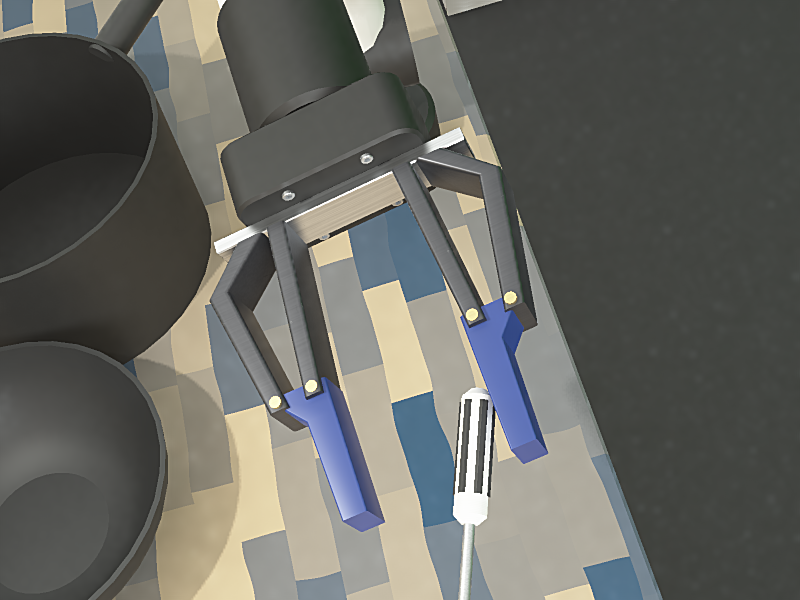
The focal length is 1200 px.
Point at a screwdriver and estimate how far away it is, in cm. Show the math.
Pixel: (472, 474)
Edge pixels: (453, 492), (489, 495)
Size in pixels = sqrt((489 - 453)^2 + (495 - 492)^2) = 36 px
Actual size: about 1.2 cm
Depth = focal length * actual size / size in pixels = 1200 * 1.2 / 36 = 40.0 cm
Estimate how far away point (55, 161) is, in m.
0.857
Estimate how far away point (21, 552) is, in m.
0.687
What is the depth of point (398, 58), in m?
0.713
